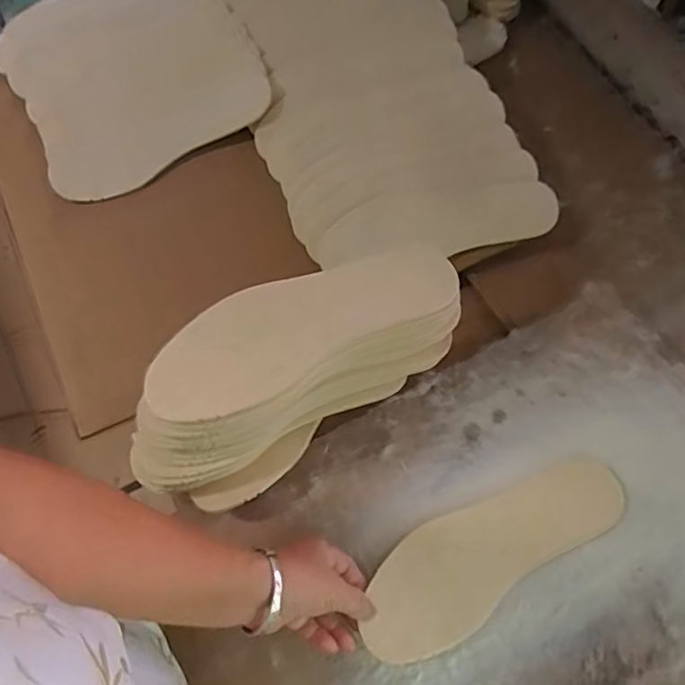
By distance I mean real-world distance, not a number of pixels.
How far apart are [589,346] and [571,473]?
0.133m

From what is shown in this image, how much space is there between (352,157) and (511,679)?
533mm

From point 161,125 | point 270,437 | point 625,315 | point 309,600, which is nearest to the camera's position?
point 309,600

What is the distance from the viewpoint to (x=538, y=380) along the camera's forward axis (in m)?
0.587

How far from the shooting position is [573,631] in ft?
1.657

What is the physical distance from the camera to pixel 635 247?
0.684m

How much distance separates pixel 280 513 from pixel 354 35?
0.564 m

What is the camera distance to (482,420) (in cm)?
58.0

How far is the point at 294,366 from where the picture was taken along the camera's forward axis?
0.460 meters

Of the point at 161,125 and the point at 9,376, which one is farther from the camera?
the point at 9,376

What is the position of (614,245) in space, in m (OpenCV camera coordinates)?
(0.317, -0.113, 0.682)

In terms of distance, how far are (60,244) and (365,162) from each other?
414 millimetres

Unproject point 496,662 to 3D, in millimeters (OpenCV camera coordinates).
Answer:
(131, 273, 499)

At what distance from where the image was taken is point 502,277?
2.174 feet

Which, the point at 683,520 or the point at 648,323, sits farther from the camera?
the point at 648,323

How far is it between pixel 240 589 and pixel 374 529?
173 mm

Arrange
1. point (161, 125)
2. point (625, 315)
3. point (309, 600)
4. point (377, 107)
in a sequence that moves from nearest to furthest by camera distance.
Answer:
1. point (309, 600)
2. point (625, 315)
3. point (377, 107)
4. point (161, 125)

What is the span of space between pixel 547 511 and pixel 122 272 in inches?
23.04

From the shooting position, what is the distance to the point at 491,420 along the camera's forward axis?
22.79 inches

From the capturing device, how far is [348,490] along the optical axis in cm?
56.6

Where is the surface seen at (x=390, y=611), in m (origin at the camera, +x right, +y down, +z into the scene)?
(0.041, 0.231, 0.501)

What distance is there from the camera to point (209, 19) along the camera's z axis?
742 millimetres

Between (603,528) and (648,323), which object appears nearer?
(603,528)
